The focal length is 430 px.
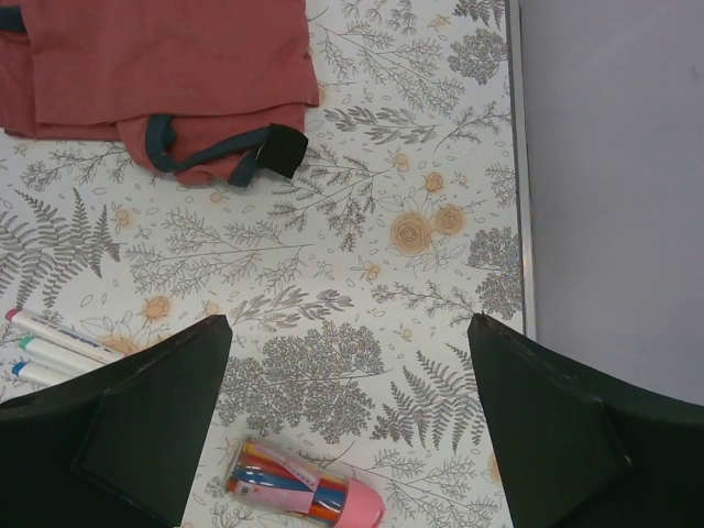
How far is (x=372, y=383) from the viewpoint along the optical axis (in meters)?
0.390

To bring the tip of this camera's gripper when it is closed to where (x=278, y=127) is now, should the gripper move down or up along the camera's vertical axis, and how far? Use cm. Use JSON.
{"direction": "up", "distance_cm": 13.5}

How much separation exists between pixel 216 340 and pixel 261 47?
31.5cm

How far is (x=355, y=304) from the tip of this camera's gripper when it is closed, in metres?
0.244

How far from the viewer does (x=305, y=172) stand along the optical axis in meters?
0.393

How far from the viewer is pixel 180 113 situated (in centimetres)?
35.2

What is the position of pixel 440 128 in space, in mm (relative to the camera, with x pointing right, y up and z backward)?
(86, 137, -420)

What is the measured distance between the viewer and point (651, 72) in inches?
12.84

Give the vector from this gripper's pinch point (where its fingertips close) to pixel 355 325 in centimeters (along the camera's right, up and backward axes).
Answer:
(0.4, -3.2, -24.2)

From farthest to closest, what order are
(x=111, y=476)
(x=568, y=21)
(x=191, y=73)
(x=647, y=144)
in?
(x=568, y=21)
(x=191, y=73)
(x=647, y=144)
(x=111, y=476)

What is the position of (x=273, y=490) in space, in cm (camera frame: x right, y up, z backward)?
(-6.0, -16.7, -32.5)

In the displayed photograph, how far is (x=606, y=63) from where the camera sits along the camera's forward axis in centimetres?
36.8

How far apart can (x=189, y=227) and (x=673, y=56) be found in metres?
0.395

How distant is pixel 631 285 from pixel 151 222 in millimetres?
400

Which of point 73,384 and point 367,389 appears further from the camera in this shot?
point 367,389

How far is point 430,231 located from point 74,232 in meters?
0.309

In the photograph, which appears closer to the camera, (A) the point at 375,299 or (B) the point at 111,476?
(B) the point at 111,476

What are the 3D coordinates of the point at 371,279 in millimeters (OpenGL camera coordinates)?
(17, -10, -397)

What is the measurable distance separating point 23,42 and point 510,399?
432mm

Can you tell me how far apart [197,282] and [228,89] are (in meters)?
0.165

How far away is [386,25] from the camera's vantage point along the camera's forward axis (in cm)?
41.8

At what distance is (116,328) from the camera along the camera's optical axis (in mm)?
354

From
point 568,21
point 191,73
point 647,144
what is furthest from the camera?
point 568,21

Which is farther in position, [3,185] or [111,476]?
[3,185]

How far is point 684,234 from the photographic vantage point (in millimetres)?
302

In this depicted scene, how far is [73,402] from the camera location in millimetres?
74

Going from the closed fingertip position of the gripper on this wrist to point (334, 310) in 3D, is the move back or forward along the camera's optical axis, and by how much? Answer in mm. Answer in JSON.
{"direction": "forward", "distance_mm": 239}
